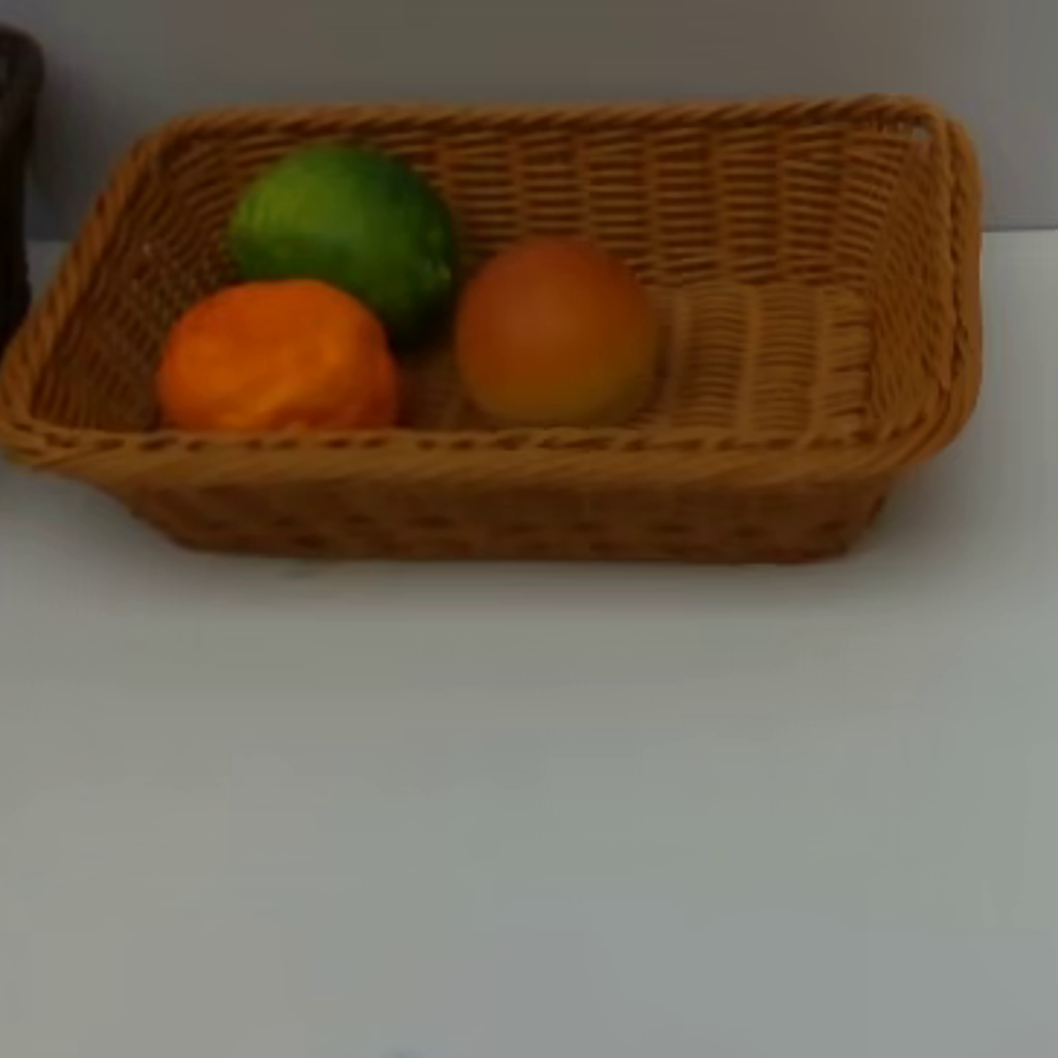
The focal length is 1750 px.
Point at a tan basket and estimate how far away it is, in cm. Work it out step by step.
Pixel: (483, 510)
Opposite edges: (21, 329), (983, 329)
Apparent span = 983 - 21 = 962 px
True span ≈ 29.3 cm
Distance = focal length · true span / apparent span = 1750 · 29.3 / 962 = 53.3 cm
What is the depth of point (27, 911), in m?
0.484
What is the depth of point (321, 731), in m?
0.521
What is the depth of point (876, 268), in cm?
62.4
